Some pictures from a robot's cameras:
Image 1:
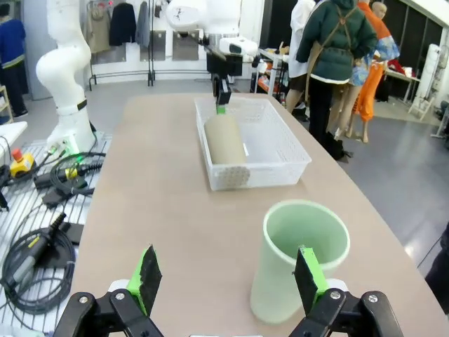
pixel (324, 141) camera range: 226.9 cm.
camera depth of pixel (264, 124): 71.6 cm.
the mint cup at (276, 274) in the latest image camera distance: 22.3 cm.
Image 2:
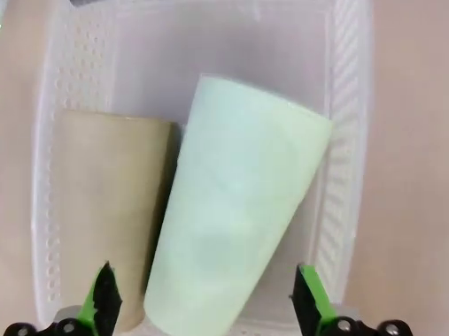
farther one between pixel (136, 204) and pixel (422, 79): Pixel (422, 79).
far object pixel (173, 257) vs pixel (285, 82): Pixel (285, 82).
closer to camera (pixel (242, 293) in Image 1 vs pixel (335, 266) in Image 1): Pixel (335, 266) in Image 1.
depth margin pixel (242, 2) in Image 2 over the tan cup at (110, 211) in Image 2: 8.5 cm.
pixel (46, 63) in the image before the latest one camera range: 55.0 cm.
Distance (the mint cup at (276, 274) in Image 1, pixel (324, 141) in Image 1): 227.4 cm.
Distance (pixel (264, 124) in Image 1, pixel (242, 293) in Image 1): 50.3 cm.
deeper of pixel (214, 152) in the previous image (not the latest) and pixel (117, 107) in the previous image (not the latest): Pixel (117, 107) in the previous image (not the latest).
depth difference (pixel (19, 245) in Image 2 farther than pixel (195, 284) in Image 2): 12.5 cm.
